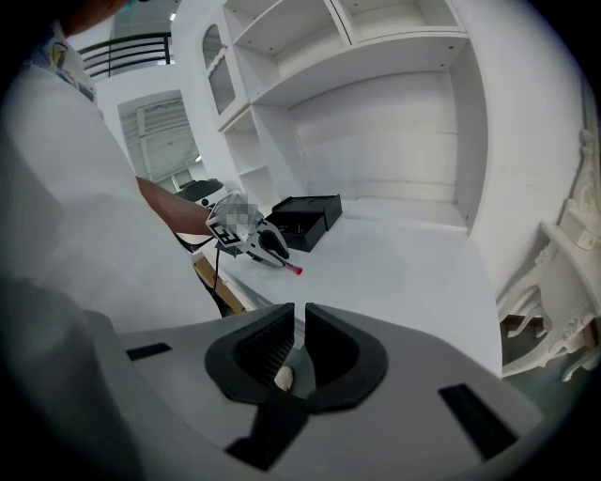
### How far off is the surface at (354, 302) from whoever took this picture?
23.8 cm

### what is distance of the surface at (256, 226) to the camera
30.8 cm

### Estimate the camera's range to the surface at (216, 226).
24.0 cm

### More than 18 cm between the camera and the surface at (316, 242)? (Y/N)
Y

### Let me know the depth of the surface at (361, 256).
33.5 cm

